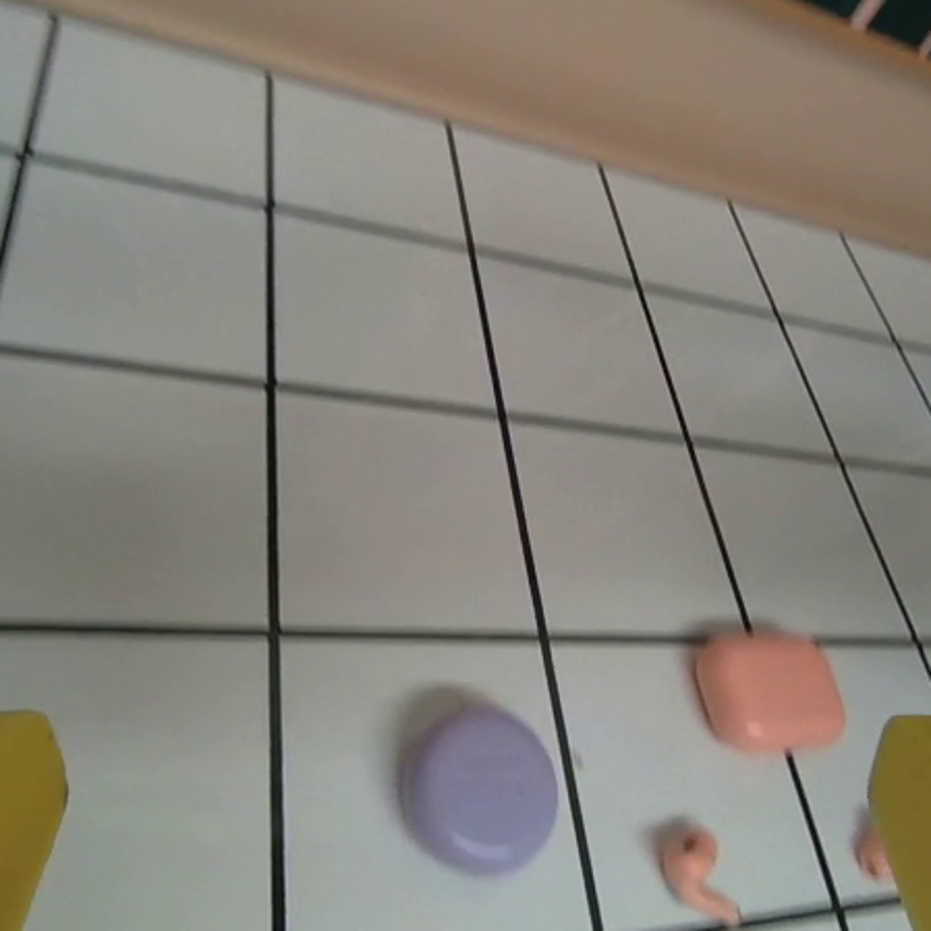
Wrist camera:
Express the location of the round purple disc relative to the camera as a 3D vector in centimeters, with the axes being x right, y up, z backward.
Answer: (0.6, -9.9, -24.3)
